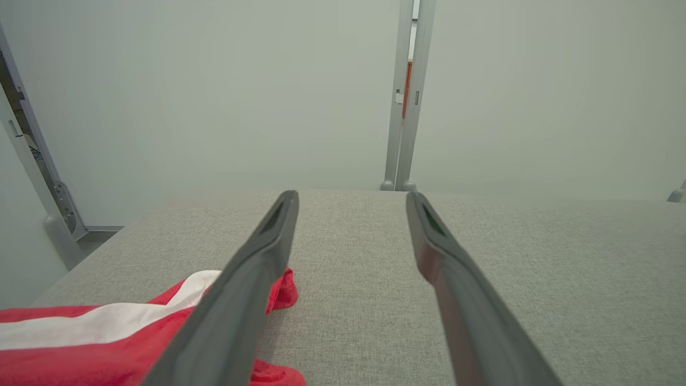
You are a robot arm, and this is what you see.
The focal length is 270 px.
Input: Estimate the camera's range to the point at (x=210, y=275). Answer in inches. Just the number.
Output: 9.8
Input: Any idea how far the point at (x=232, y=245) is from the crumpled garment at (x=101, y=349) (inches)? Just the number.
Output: 6.9
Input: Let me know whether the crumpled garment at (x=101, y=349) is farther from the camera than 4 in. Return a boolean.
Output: True
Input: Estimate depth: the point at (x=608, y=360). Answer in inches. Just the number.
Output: 8.3
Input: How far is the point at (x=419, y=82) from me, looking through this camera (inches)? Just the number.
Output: 27.1
